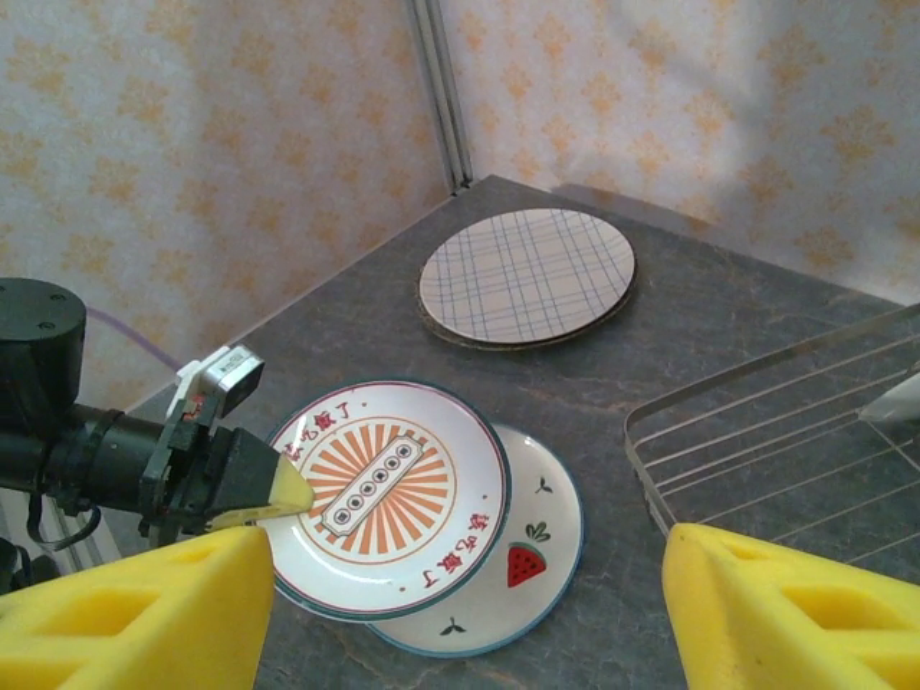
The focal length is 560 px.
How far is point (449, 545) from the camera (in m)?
0.375
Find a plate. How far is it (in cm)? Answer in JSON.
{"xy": [525, 578], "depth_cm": 42.5}
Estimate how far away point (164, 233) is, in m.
0.694
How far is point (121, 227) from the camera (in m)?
0.659
